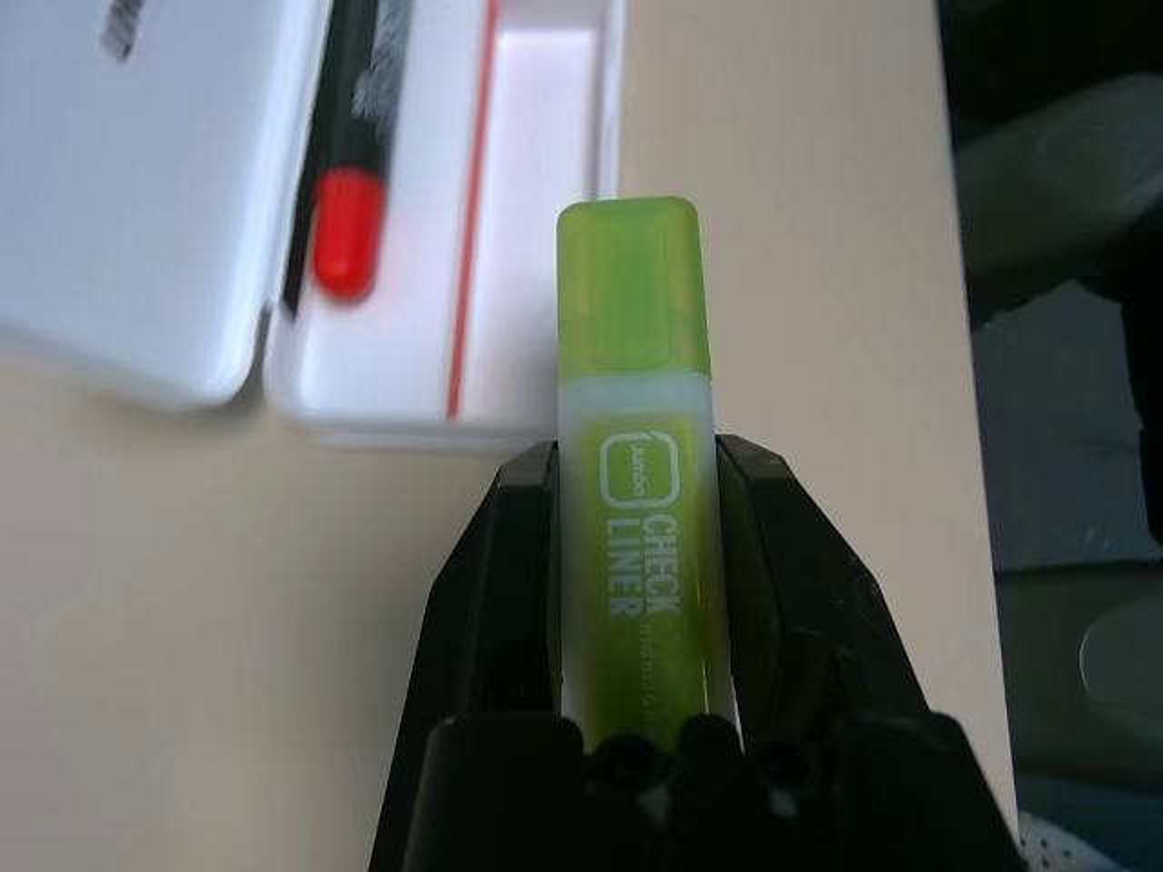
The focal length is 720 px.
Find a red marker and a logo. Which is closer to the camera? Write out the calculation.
Red marker: pixel (369, 71), depth ≈ 19.8 cm
Logo: pixel (636, 462), depth ≈ 10.5 cm
Comparison: 10.5 < 19.8
Answer: logo
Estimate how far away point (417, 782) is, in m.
0.06
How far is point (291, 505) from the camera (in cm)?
18.3
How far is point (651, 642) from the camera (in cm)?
9.8
